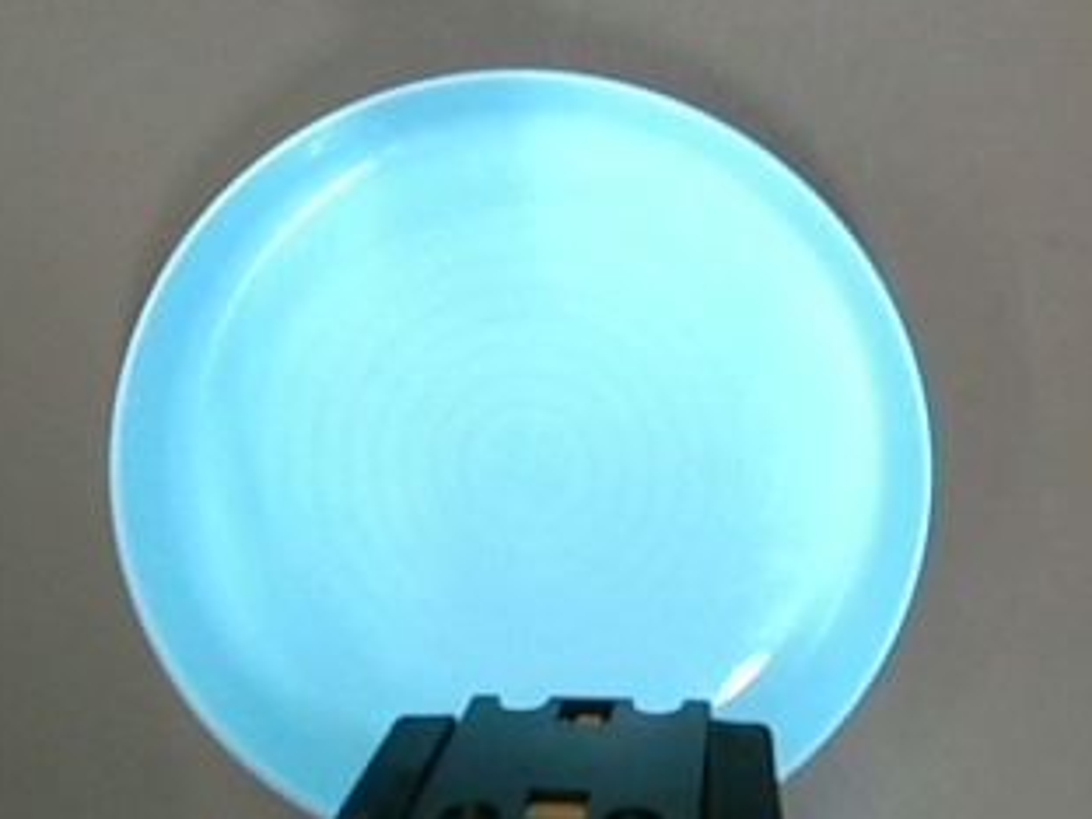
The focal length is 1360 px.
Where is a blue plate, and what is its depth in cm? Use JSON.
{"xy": [519, 390], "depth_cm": 32.0}
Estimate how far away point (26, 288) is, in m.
0.316
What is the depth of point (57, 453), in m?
0.322
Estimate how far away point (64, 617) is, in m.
0.329
